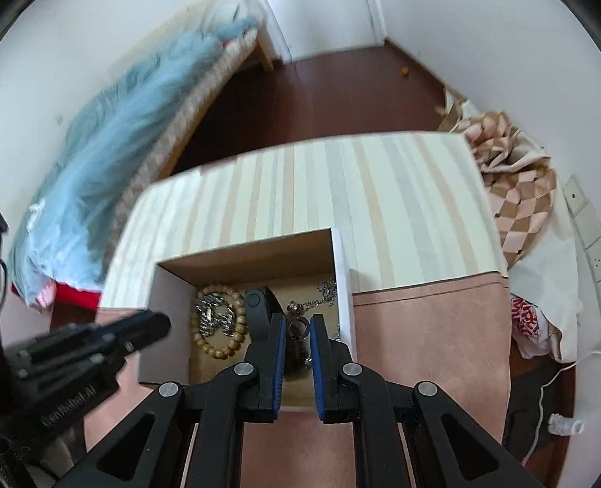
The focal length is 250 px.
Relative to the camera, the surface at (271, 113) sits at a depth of 131 centimetres.
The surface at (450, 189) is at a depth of 24 centimetres.
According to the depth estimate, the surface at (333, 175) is 29 centimetres from the camera.
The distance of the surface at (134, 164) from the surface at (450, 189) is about 64 centimetres.
